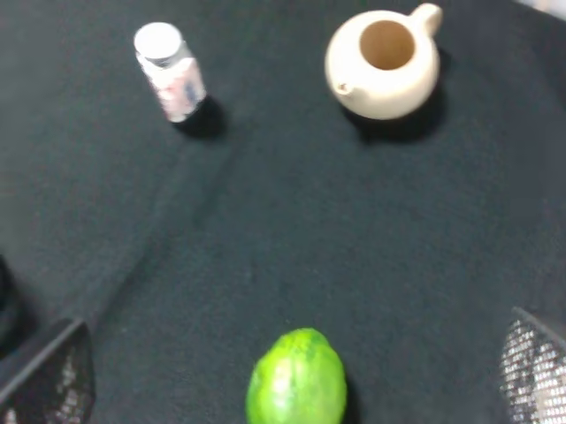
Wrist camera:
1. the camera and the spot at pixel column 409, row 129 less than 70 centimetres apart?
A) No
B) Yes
B
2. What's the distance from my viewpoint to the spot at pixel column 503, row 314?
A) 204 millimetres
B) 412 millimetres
B
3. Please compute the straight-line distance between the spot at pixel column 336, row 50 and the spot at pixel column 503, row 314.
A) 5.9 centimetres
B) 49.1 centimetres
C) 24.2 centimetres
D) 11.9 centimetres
C
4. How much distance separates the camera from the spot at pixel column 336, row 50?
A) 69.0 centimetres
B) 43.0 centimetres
B
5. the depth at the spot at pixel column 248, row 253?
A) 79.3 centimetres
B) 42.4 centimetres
B
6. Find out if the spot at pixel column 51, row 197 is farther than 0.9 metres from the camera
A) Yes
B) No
B
